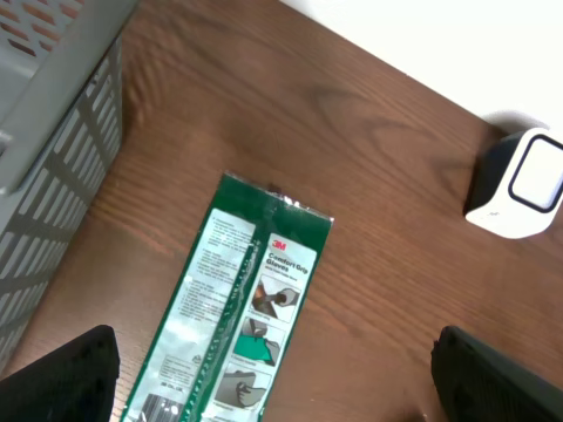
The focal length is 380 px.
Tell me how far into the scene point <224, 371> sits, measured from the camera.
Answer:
38.8 cm
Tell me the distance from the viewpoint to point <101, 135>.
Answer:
27.7 cm
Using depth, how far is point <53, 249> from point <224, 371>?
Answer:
20.4 cm
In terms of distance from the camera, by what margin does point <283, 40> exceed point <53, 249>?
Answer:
19.5 cm
